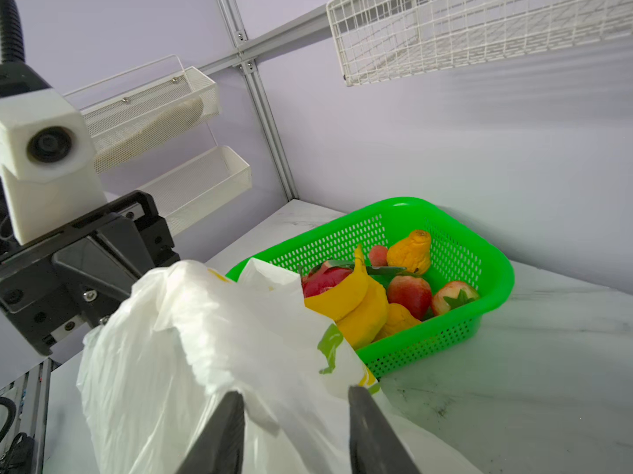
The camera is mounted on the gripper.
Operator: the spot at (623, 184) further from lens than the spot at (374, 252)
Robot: Nope
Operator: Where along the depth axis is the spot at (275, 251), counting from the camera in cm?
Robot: 51.9
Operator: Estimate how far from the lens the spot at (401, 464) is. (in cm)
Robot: 6.2
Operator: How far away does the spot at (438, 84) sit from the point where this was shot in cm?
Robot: 45.1
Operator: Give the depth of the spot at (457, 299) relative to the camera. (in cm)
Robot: 38.1
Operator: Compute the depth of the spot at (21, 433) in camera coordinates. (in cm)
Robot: 44.3
